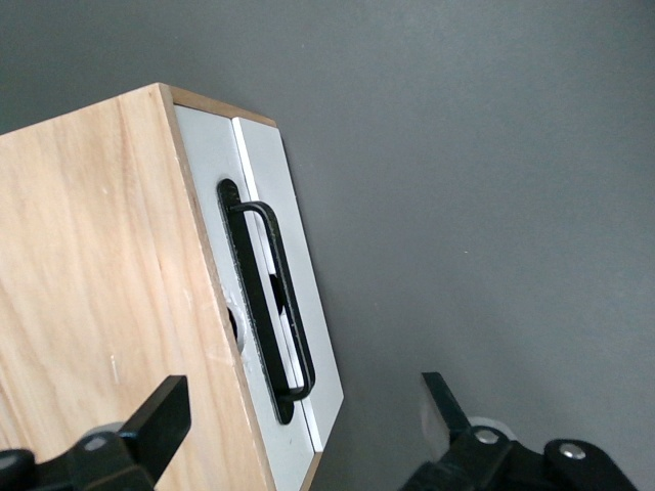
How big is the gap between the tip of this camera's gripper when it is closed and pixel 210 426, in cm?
15.6

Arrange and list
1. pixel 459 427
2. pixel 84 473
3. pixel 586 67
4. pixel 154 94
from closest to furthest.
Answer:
pixel 84 473 < pixel 459 427 < pixel 154 94 < pixel 586 67

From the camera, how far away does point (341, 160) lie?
0.439 metres

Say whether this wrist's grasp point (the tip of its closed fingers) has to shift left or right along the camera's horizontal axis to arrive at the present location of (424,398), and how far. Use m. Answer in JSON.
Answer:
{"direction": "right", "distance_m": 0.044}

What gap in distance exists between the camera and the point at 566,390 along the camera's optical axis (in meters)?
0.428

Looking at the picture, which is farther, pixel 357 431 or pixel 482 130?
pixel 357 431

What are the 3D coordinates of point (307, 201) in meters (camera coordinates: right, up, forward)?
(-0.027, 0.056, 0.456)

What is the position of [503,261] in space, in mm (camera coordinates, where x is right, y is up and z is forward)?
(183, -12, 419)

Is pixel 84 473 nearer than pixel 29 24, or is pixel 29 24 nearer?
pixel 84 473

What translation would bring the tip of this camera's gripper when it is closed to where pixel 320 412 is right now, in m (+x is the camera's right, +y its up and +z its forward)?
(0.001, -0.100, 0.229)

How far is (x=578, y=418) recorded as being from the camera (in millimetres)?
430

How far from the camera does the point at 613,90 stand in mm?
369

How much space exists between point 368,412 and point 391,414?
0.090ft

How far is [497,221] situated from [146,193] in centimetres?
33.3

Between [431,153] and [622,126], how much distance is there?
0.582 feet

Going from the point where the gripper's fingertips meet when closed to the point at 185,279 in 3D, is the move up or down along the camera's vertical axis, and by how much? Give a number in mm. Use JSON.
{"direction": "up", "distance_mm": 42}

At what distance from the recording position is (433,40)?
396 mm

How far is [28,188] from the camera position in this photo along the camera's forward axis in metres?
0.284

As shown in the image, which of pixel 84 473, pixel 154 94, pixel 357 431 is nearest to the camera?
pixel 84 473

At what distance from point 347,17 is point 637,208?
34.6 centimetres

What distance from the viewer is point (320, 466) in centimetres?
51.3

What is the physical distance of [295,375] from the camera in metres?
0.335

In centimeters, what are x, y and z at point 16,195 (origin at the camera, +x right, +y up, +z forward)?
(-22.9, 3.9, 28.7)

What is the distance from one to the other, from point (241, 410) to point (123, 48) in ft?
1.474

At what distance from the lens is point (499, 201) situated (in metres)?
0.409

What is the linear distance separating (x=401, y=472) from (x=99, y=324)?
0.395m

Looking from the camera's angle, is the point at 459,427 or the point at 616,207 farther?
the point at 616,207
